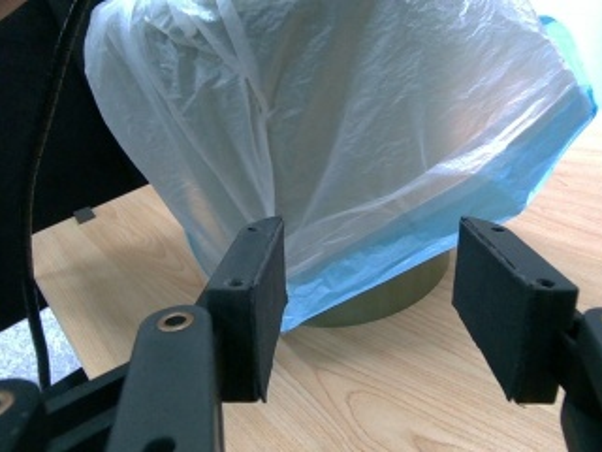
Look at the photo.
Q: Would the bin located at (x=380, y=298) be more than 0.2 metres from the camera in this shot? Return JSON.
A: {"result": true}
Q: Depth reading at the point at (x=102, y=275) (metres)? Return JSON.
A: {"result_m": 0.402}
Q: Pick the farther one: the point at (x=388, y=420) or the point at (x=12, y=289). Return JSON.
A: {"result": "point at (x=12, y=289)"}
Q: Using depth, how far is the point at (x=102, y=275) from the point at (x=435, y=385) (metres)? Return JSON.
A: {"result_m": 0.322}
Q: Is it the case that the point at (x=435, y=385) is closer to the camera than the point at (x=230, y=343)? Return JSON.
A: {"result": false}
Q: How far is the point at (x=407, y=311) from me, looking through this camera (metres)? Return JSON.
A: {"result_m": 0.263}
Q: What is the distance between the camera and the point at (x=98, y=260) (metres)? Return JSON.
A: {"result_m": 0.433}
